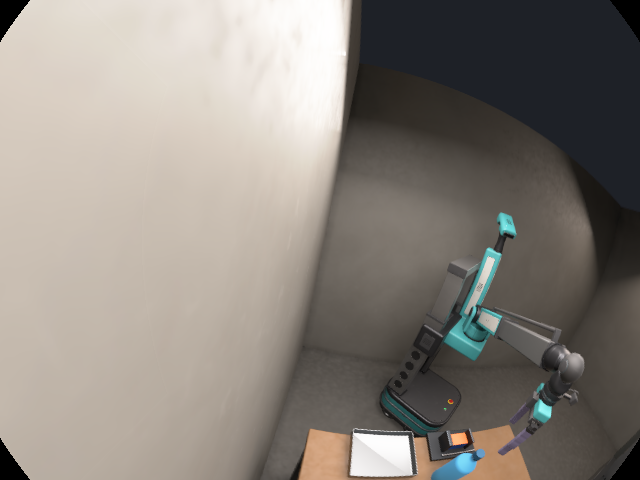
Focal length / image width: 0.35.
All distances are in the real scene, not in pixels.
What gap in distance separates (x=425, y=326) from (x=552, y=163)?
6.148 feet

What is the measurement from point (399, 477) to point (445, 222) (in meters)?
1.544

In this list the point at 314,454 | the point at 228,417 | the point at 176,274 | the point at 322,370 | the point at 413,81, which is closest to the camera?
the point at 176,274

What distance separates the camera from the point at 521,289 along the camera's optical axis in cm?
151.2

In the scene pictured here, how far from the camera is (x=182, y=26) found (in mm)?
61

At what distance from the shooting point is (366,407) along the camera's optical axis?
1379mm

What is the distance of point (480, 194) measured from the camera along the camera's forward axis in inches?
54.33

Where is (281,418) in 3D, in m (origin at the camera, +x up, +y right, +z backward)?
(-1.216, -0.262, -1.196)

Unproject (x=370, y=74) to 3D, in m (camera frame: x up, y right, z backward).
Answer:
(1.157, 0.353, -1.266)

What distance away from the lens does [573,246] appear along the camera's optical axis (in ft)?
4.236

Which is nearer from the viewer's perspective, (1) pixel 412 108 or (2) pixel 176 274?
(2) pixel 176 274

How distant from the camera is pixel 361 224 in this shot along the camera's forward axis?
1576mm

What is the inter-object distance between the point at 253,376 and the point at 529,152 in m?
2.251

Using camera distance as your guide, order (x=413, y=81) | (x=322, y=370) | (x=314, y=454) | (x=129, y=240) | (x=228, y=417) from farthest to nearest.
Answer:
1. (x=322, y=370)
2. (x=413, y=81)
3. (x=314, y=454)
4. (x=228, y=417)
5. (x=129, y=240)

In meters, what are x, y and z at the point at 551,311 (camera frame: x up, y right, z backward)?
(-0.810, 2.623, -1.509)

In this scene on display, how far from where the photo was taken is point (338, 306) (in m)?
1.782

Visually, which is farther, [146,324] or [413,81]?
[413,81]

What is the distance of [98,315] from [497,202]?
78.69 inches

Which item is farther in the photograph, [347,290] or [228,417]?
[347,290]

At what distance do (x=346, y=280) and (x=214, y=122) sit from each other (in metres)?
1.654

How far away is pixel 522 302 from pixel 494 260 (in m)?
1.157

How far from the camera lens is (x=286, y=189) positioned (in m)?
0.343

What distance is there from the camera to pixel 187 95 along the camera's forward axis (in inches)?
3.57
